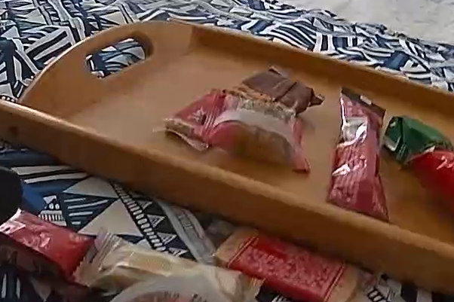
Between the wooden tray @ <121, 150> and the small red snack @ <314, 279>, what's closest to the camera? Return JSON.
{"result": "small red snack"}
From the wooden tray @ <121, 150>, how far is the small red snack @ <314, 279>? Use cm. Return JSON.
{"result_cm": 12.2}
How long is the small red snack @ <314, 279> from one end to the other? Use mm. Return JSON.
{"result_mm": 65}
